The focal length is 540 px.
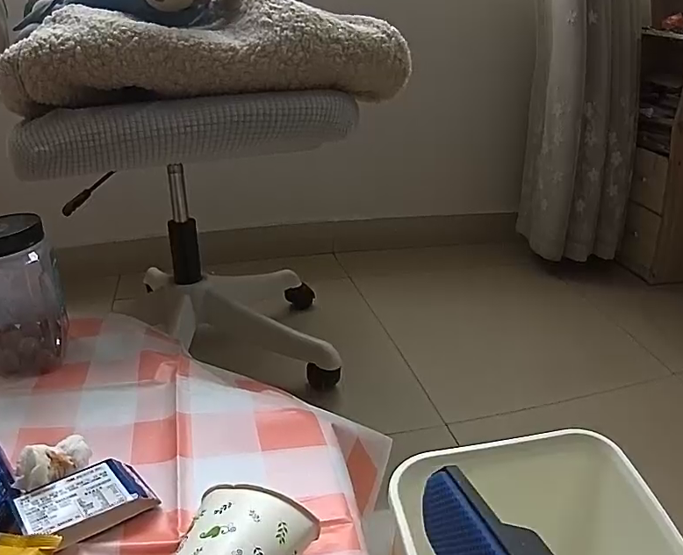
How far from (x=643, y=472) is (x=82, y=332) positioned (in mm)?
884

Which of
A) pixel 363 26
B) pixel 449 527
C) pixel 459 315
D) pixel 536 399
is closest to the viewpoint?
pixel 449 527

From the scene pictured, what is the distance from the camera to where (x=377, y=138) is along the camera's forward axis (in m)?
1.468

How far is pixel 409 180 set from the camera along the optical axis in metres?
1.538

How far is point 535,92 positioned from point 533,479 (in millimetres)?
1202

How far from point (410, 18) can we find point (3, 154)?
114.5 centimetres

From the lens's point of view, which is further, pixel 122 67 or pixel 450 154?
pixel 450 154

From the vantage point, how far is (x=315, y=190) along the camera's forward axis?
4.842 feet

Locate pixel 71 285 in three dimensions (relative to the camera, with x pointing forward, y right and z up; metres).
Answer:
(1.316, -0.713, -0.015)

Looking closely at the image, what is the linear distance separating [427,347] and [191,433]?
72.6cm

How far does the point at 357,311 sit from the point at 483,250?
55.7 cm

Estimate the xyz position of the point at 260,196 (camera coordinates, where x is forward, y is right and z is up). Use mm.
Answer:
(1441, -214, 220)

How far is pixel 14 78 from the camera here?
53.5 centimetres

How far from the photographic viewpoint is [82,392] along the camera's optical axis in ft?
1.572

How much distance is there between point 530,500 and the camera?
0.448m

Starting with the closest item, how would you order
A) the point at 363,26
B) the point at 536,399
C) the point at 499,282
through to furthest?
1. the point at 363,26
2. the point at 536,399
3. the point at 499,282

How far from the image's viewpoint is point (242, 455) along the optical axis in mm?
419

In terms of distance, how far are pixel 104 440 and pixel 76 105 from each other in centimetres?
42.3

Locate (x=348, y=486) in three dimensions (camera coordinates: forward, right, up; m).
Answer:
(0.401, 0.011, -0.161)

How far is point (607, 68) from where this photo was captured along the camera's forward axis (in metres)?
1.221

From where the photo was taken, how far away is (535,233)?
57.16 inches

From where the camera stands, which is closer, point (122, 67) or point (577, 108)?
point (122, 67)

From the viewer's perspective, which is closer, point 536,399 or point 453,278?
point 536,399
